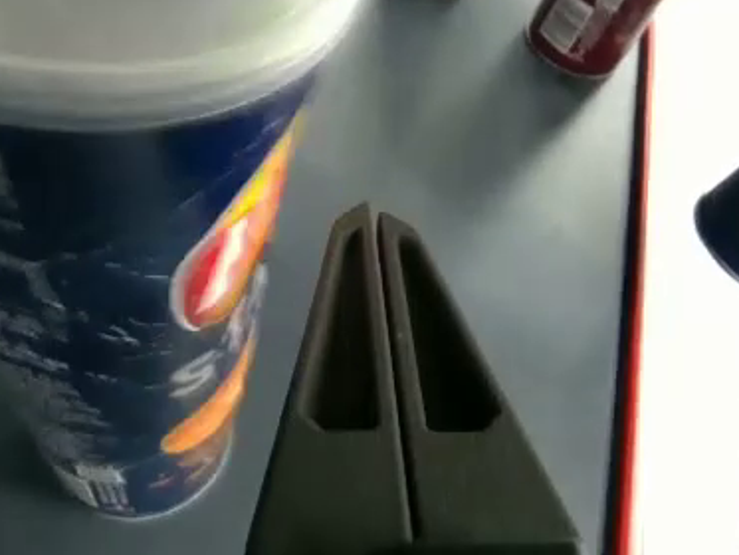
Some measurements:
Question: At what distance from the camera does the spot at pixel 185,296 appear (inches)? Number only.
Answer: 4.7

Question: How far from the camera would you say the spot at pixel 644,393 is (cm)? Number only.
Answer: 29.8

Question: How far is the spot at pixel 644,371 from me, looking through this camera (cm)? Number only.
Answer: 30.5

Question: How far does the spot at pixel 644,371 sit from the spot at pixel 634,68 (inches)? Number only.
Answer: 9.3

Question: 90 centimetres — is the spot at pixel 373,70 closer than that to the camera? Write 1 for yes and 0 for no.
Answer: 1

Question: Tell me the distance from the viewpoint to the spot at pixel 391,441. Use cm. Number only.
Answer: 7.3

